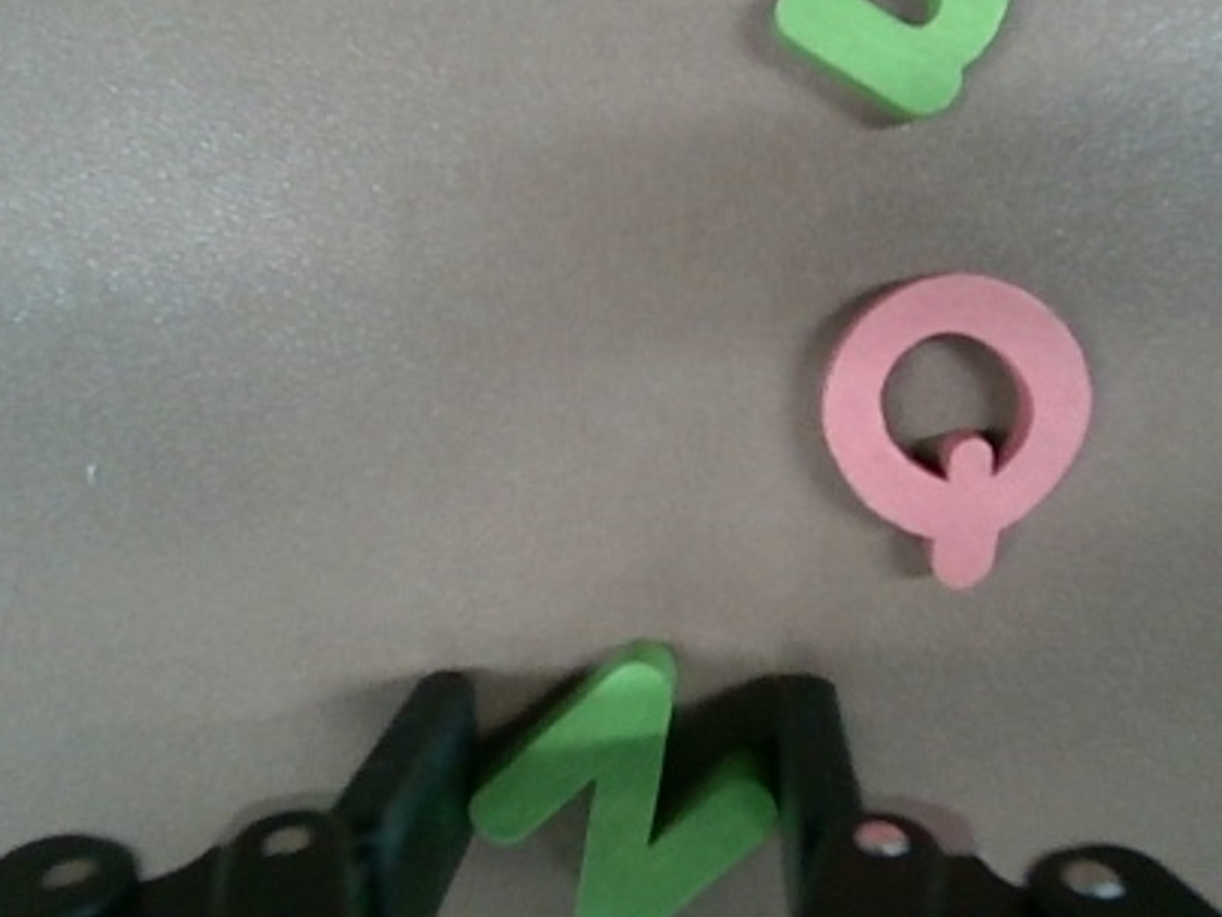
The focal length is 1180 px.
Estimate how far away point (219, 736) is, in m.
0.16
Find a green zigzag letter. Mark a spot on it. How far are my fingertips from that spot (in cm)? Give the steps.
Where the fingertips would meet: pixel (619, 783), depth ≈ 16.4 cm
Green zigzag letter: pixel (639, 818), depth ≈ 15.0 cm
Forward = object depth - fingertip depth = 15.0 - 16.4 = -1.4 cm
Right of the fingertips ≈ 0.3 cm
Down from the fingertips ≈ -0.1 cm
Total distance = sqrt(forward^2 + right^2 + down^2) = sqrt((-1.4)^2 + 0.3^2 + (-0.1)^2) = 1.4 cm
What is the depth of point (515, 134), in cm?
14.8
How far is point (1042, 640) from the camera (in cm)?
15.5
